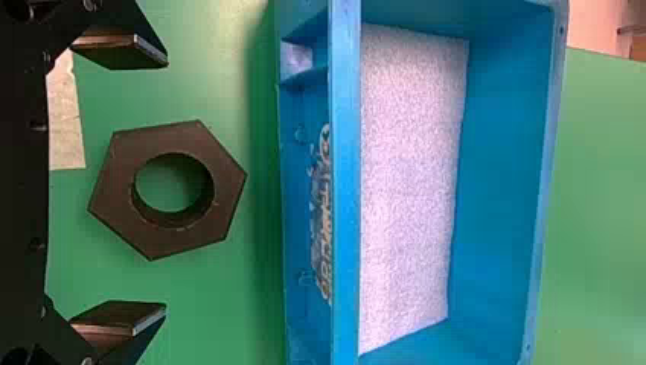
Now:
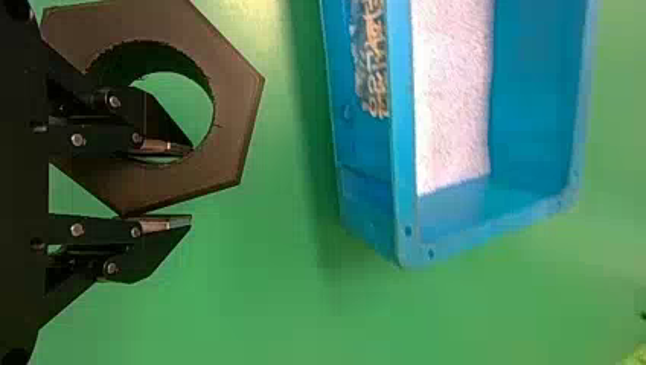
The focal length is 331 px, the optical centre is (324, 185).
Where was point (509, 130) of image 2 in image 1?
[467, 284]
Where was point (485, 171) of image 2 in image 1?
[442, 317]
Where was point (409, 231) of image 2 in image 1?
out of view
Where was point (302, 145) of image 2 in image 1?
[251, 307]
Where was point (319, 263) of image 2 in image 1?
out of view
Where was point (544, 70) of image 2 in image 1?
[500, 241]
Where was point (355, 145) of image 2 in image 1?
[307, 309]
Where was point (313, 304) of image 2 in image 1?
out of view
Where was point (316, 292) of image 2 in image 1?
out of view
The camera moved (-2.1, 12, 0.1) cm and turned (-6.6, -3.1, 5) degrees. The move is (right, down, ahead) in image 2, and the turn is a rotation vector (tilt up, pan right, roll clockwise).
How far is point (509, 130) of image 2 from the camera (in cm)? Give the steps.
In image 1: (467, 284)
Lens distortion: small
With the camera's turn undone = (467, 284) rotated by (6.6, 3.1, -5) degrees = (491, 232)
Disparity in y = 232 - 130 = 102 px
Pixels from centre = 232 - 185 = 47 px
Depth = (focal length · move down - pixels from centre · move ahead) / disparity = (331 · 12 - 47 · 0.1) / 102 = (3972 - 4.7) / 102 = 3967.3 / 102 = 38.9 cm
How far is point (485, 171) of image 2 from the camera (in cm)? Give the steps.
In image 1: (442, 317)
Lens distortion: small
With the camera's turn undone = (442, 317) rotated by (6.6, 3.1, -5) degrees = (467, 266)
Disparity in y = 266 - 171 = 95 px
Pixels from centre = 266 - 185 = 81 px
Depth = (focal length · move down - pixels from centre · move ahead) / disparity = (331 · 12 - 81 · 0.1) / 95 = (3972 - 8.1) / 95 = 3963.9 / 95 = 41.7 cm
